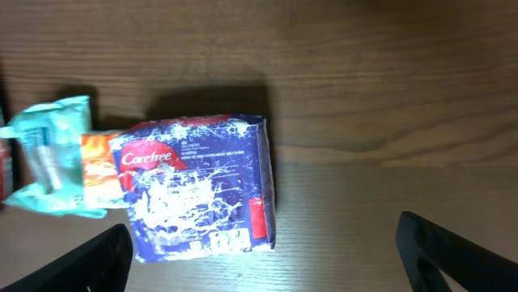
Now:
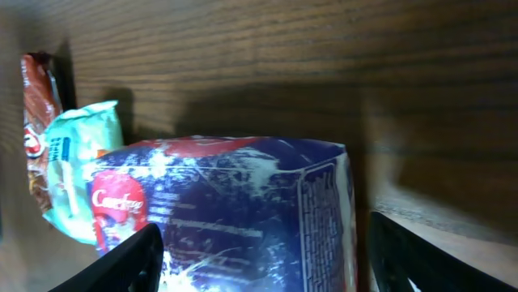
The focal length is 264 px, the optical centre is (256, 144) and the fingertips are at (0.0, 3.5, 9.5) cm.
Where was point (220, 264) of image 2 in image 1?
[225, 169]
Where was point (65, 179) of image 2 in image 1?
[45, 162]
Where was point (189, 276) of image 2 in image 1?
[210, 179]
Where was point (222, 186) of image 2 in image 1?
[224, 135]
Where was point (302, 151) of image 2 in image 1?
[252, 119]
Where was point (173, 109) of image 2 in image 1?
[143, 101]
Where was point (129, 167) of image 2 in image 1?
[155, 136]
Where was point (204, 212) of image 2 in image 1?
[214, 148]
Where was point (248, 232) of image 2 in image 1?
[238, 152]
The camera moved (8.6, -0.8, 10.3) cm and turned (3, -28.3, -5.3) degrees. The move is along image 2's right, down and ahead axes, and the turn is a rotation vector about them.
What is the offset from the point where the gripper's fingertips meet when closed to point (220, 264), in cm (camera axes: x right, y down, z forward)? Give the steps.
In image 1: (225, 169)
Lens distortion: small
With the camera's turn undone = (225, 169) rotated by (-3, 28.3, 5.3) degrees = (357, 189)
Shift in x = 357 - 220 = 137 px
Pixels from centre = 357 - 256 = 101 px
Depth = (focal length * move right - pixels from centre * move ahead) / shift = (264 * 8.6 - 101 * 10.3) / 137 = (2270.4 - 1040.3) / 137 = 1230.1 / 137 = 9.0 cm
Right of the camera = (x - centre x) * depth / focal length = (220 - 256) * 9.0 / 264 = -1.2 cm
Down from the camera = (y - centre y) * depth / focal length = (264 - 144) * 9.0 / 264 = 4.1 cm
Offset = (right, down, depth) - fingertips = (-1.2, 4.1, 9.0) - (0.0, 3.5, 9.5) = (-1.2, 0.6, -0.5) cm
Between the fingers? yes
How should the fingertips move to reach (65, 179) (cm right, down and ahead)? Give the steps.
In image 1: (45, 162)
Lens distortion: small
With the camera's turn undone = (45, 162) rotated by (-3, 28.3, 5.3) degrees = (206, 161)
Shift in x = 206 - 65 = 141 px
Pixels from centre = 206 - 256 = -50 px
Depth = (focal length * move right - pixels from centre * move ahead) / shift = (264 * 8.6 - (-50) * 10.3) / 141 = (2270.4 - (-515)) / 141 = 2785.4 / 141 = 19.8 cm
Right of the camera = (x - centre x) * depth / focal length = (65 - 256) * 19.8 / 264 = -14.3 cm
Down from the camera = (y - centre y) * depth / focal length = (179 - 144) * 19.8 / 264 = 2.6 cm
Offset = (right, down, depth) - fingertips = (-14.3, 2.6, 19.8) - (0.0, 3.5, 9.5) = (-14.3, -0.9, 10.3) cm
Between the fingers? no
